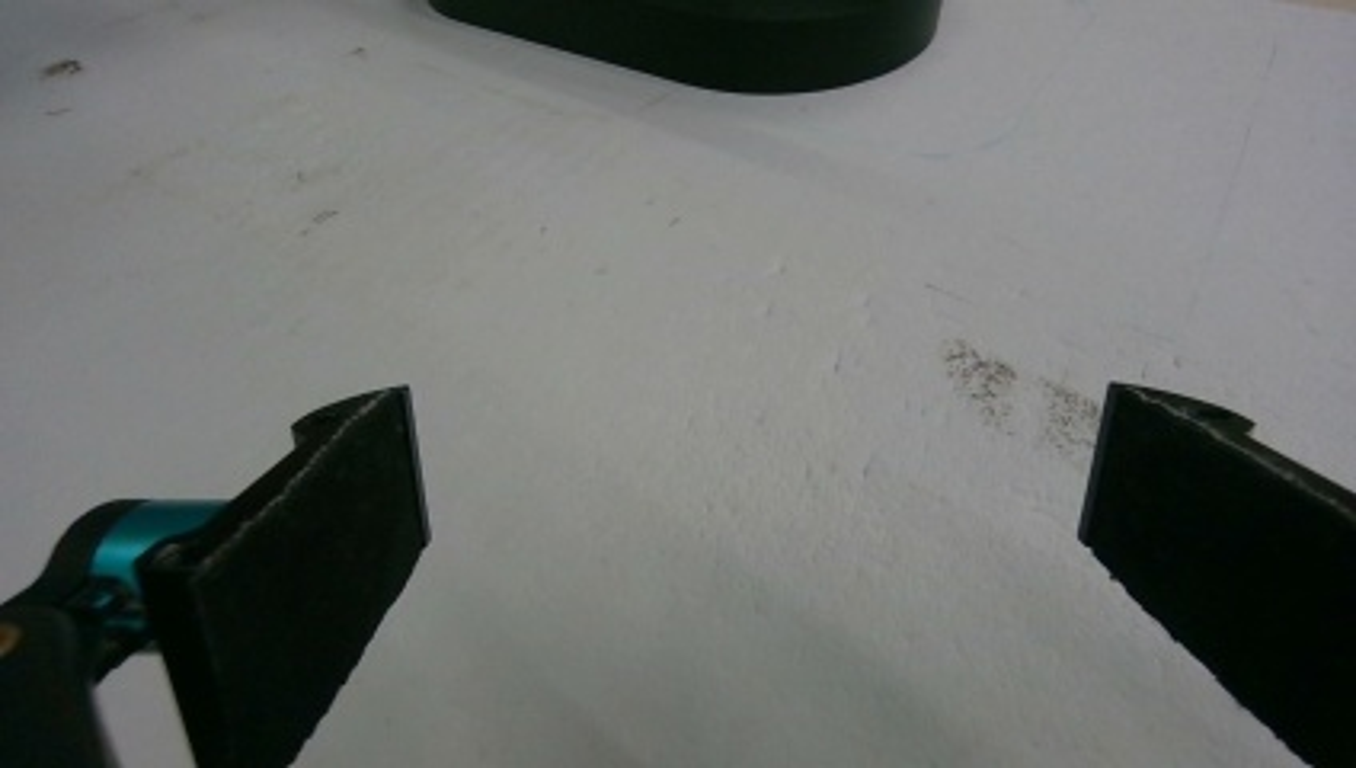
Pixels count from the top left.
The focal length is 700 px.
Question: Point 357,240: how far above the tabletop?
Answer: about 0.0 centimetres

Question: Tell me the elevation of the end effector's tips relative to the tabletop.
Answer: about 5.0 centimetres

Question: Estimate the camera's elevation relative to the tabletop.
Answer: about 13.9 centimetres

